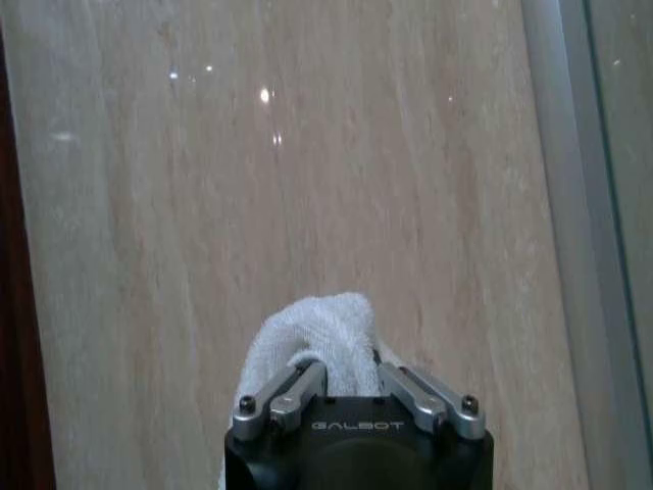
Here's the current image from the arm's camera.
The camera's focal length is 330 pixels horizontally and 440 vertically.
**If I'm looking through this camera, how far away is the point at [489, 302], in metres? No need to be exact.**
It's 0.30 metres away.

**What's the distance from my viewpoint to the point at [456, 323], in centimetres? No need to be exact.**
The camera is 30 centimetres from the point at [456, 323].

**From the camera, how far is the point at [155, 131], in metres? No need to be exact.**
About 0.30 metres.

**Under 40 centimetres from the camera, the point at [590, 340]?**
yes

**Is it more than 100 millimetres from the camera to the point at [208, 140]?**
yes

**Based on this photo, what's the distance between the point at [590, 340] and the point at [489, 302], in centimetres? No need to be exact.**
Around 8 centimetres.

